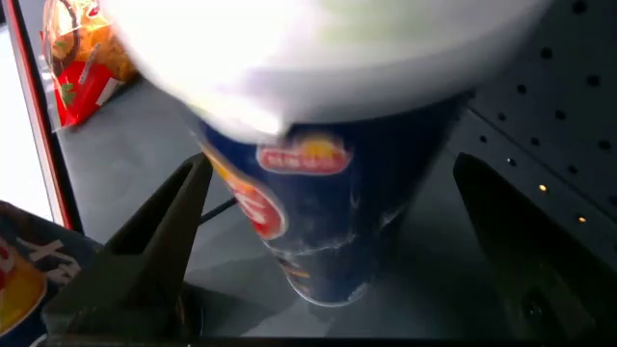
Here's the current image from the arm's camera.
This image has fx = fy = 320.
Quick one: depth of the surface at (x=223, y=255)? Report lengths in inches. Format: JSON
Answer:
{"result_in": 9.2}
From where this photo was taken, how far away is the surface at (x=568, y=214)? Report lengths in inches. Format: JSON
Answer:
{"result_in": 8.0}
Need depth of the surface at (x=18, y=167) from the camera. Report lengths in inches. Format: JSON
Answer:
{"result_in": 11.7}
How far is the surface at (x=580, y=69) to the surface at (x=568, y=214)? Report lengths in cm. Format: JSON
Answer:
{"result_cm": 9.6}
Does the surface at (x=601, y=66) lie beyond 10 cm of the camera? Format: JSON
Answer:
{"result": true}
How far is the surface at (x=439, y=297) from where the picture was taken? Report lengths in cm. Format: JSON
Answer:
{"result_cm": 21.1}
